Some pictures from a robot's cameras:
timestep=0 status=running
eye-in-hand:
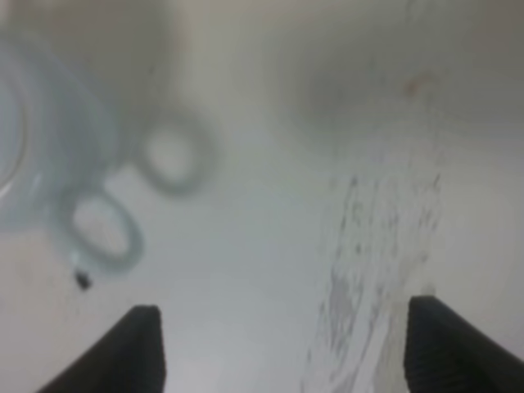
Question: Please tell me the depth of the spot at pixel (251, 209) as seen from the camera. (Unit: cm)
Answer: 21.8

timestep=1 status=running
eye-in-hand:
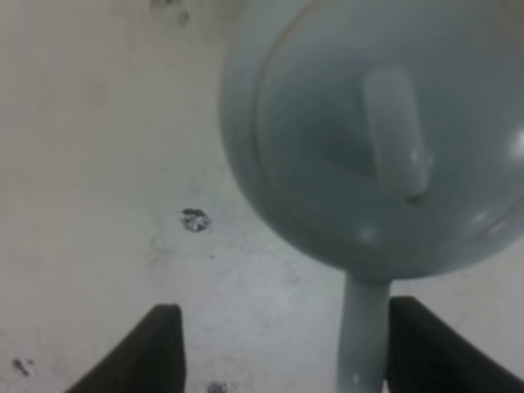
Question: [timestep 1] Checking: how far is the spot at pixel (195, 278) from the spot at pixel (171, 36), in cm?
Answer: 8.3

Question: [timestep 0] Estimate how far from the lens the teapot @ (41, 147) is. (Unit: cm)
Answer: 22.5

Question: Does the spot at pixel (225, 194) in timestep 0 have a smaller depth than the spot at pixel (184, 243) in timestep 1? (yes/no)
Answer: No.

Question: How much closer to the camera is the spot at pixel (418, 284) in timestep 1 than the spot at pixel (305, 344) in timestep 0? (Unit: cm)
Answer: 5.4

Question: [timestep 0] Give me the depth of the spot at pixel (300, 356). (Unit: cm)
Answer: 22.0

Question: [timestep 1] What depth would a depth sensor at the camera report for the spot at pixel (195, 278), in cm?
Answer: 18.0

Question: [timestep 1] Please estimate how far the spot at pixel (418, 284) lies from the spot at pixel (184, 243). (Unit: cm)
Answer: 8.2

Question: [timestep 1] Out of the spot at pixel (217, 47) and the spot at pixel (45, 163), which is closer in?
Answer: spot at pixel (217, 47)

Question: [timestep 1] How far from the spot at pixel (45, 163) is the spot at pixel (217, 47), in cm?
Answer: 7.7

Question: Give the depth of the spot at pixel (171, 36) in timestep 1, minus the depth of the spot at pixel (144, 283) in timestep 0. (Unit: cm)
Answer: -6.8

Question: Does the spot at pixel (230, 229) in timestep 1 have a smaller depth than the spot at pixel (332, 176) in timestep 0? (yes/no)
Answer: Yes.

